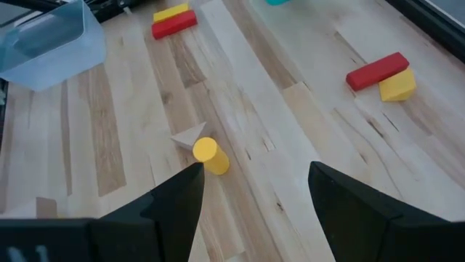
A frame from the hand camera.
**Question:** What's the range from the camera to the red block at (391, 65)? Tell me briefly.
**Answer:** Depth: 31.7 centimeters.

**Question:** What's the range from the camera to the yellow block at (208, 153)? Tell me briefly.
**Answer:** Depth: 27.2 centimeters.

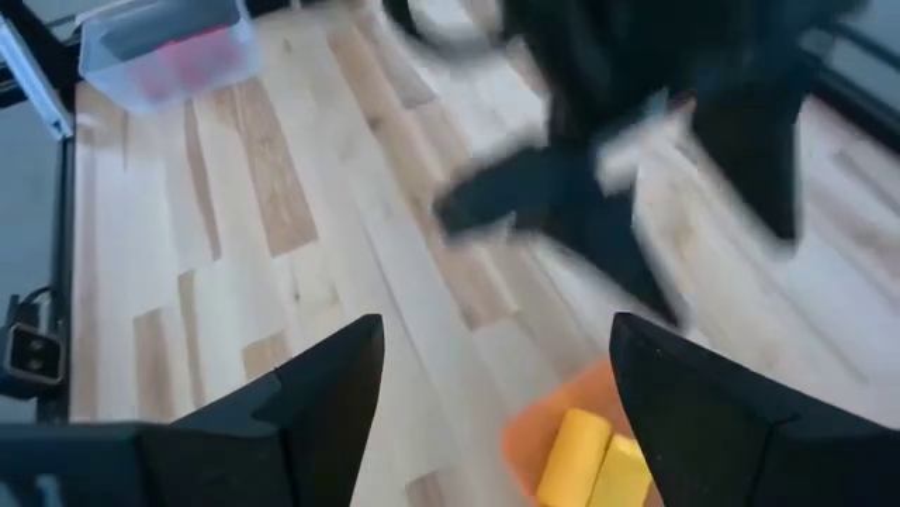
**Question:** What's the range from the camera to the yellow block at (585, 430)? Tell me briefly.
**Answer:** Depth: 28.2 centimeters.

